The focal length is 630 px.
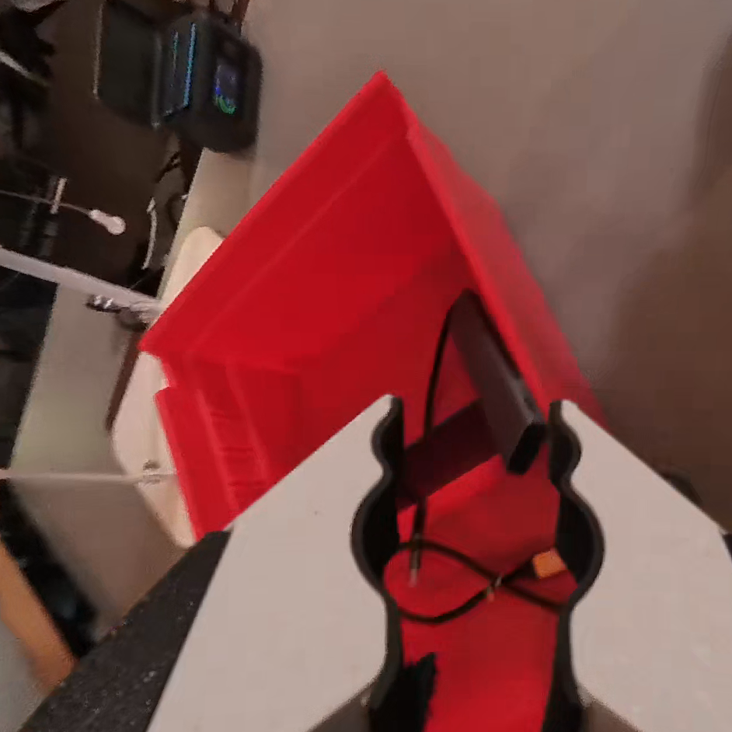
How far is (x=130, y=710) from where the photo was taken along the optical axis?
2.70 inches

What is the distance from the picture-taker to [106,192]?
0.663 m

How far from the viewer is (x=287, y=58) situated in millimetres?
518

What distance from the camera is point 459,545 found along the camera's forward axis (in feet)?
1.124

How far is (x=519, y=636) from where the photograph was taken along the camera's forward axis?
1.008 feet

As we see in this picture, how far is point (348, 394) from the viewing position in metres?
0.423

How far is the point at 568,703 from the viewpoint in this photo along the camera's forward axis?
0.063 m

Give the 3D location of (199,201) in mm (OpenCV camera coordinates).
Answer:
(-125, -125, 575)

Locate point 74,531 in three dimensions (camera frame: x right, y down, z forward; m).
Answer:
(-0.276, 0.172, 0.658)

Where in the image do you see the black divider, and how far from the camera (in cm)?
(493, 379), 23.0 cm

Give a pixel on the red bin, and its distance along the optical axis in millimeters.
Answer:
(345, 247), 371 millimeters

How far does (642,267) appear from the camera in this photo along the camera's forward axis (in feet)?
0.984

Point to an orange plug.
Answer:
[546, 566]
